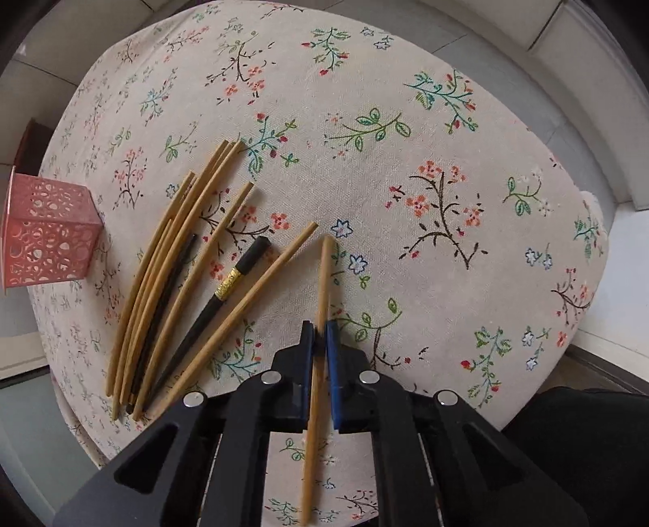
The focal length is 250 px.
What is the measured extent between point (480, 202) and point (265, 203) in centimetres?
11.3

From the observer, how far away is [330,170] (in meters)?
0.120

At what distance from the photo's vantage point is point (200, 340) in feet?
0.453

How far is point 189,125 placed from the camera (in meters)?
0.135

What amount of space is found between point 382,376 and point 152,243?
15.3 centimetres

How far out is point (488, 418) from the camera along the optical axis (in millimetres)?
108

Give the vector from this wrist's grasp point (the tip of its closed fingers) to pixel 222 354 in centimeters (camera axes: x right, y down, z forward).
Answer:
(-5.9, 1.5, 0.6)

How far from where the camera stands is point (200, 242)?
5.31 inches

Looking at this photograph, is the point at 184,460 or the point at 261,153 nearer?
the point at 184,460

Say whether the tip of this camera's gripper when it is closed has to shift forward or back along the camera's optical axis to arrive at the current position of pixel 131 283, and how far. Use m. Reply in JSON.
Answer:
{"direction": "forward", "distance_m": 0.019}

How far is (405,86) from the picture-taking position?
0.361ft

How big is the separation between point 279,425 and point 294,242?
81 millimetres

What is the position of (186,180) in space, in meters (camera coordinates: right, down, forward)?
(-0.082, -0.054, 0.131)

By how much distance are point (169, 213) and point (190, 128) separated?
0.062m

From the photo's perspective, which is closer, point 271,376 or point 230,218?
point 271,376

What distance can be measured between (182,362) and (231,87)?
18.9cm

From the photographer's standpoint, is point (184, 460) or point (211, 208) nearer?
point (184, 460)

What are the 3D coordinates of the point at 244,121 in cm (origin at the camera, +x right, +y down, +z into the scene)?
(-4.6, -8.9, 12.7)

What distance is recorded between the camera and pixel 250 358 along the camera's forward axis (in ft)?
0.434

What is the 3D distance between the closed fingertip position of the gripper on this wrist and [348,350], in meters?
0.034

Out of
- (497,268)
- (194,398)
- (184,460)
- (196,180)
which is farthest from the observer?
(196,180)

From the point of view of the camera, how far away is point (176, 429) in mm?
53

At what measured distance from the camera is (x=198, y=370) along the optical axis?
0.450 feet

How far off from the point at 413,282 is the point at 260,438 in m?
0.095

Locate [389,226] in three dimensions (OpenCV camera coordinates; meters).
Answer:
(0.033, -0.020, 0.116)

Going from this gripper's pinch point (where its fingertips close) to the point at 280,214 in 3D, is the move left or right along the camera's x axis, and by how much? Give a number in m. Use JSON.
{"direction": "left", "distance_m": 0.021}

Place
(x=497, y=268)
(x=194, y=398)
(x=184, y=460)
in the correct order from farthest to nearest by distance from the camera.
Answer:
(x=497, y=268) > (x=194, y=398) > (x=184, y=460)
